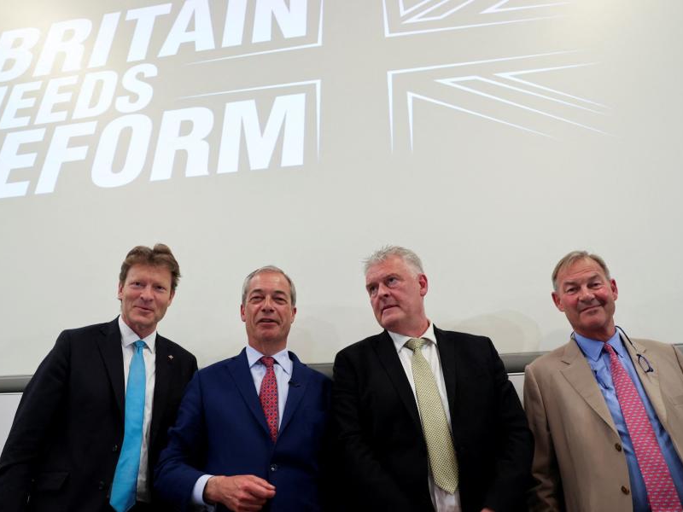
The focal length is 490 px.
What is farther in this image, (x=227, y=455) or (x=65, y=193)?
(x=65, y=193)

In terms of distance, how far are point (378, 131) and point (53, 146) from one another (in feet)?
6.54

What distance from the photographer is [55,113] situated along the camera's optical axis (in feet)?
10.2

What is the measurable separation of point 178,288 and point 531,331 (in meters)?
1.72

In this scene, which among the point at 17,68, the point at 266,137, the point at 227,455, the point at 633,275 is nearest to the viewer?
the point at 227,455

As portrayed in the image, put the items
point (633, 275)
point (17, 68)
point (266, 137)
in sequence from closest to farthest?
point (633, 275) → point (266, 137) → point (17, 68)

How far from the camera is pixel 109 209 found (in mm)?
2725

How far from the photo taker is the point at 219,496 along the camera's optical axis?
1.47 m

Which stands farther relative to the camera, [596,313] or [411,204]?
[411,204]

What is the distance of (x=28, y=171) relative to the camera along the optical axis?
292 centimetres

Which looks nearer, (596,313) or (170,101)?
(596,313)

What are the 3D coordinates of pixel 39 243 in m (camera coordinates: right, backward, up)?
(-1.68, -2.70, 0.07)

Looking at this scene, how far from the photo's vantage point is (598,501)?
62.1 inches

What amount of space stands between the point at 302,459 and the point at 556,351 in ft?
3.46

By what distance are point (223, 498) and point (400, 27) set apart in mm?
2622

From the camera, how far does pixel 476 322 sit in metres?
2.25

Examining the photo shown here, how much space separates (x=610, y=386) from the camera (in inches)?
70.3

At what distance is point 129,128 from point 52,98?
69cm

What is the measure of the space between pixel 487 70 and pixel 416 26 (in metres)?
0.52

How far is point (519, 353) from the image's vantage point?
2.18 meters

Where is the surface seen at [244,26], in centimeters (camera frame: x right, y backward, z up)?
(-62, -314, 147)

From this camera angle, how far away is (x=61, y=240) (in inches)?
106

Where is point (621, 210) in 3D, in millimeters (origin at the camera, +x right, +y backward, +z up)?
(1308, -2331, 214)
